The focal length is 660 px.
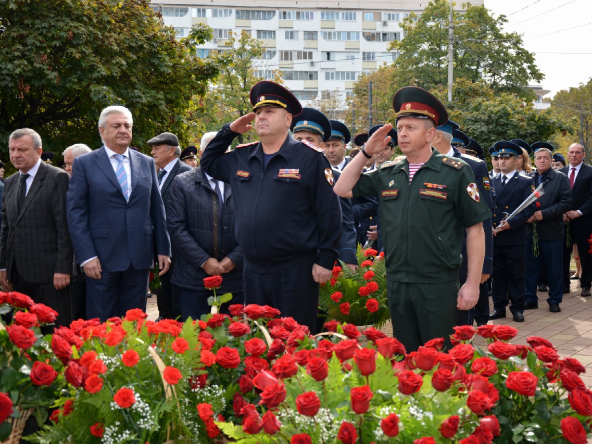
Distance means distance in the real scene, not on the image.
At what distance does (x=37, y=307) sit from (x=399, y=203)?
2.14 meters

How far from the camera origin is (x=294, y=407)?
7.49 ft

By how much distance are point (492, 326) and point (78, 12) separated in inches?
572

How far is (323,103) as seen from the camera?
67644 mm

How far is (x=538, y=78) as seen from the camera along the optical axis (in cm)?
4601

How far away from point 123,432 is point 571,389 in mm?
1693

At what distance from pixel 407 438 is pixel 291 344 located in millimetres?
880

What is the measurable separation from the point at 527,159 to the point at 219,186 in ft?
18.5

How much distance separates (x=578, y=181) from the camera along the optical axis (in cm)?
1075

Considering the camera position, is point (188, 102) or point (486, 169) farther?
point (188, 102)

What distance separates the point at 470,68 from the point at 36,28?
125ft

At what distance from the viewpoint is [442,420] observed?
2.14m

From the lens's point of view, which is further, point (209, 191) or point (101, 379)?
point (209, 191)

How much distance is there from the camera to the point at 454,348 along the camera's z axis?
2714mm

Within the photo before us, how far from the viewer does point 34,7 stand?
14.9 m

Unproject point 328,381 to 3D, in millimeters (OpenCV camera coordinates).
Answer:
(116, 574, 2363)

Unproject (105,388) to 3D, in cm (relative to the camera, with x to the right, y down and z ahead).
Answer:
(-73, 63, 252)

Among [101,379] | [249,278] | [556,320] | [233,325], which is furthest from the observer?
[556,320]

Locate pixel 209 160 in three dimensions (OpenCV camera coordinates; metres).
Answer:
(-0.64, -0.45, 4.87)

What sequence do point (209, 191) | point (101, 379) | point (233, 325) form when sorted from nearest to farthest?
1. point (101, 379)
2. point (233, 325)
3. point (209, 191)

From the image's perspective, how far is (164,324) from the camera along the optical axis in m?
2.92

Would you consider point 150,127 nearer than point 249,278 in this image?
No

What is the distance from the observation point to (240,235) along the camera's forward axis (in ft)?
14.8
